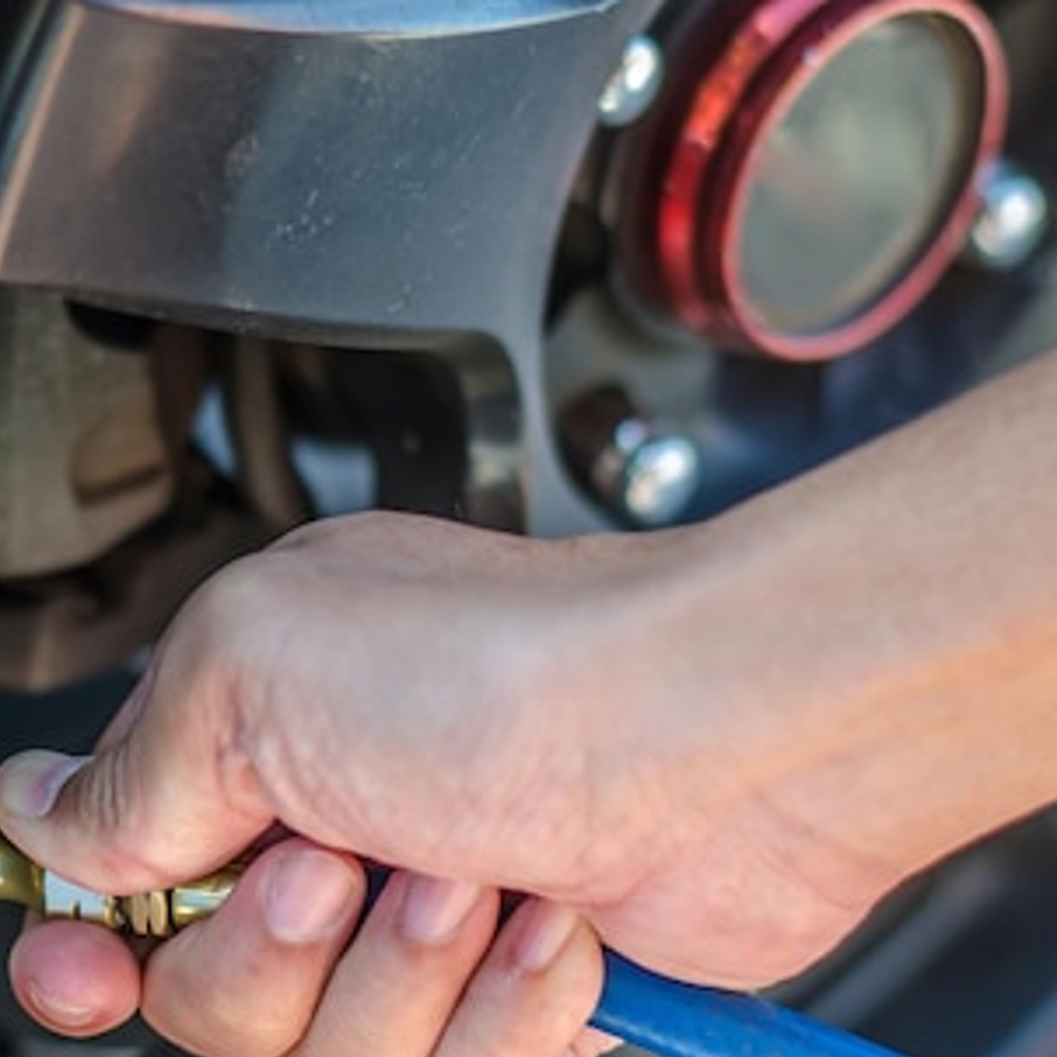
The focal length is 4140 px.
(1) What's the z-distance of the lug nut at (631,460) from the camera?
A) 69 cm B) 324 cm C) 701 cm D) 150 cm
Solution: A
(2) Need depth of the point at (985,733) from the camera.
A) 56 cm B) 89 cm C) 141 cm
Solution: A
(3) Which sits closer to the camera, the point at (883,376) or the point at (516,306), in this frame?
A) the point at (516,306) B) the point at (883,376)
Solution: A
(4) Give me the depth of the point at (729,159).
A) 39 cm B) 113 cm C) 66 cm
Solution: C
(5) Roughly how far is the point at (883,376) from the lug nut at (631,460) in the actual scene?
A) 2 cm B) 9 cm C) 3 cm D) 5 cm
Solution: B
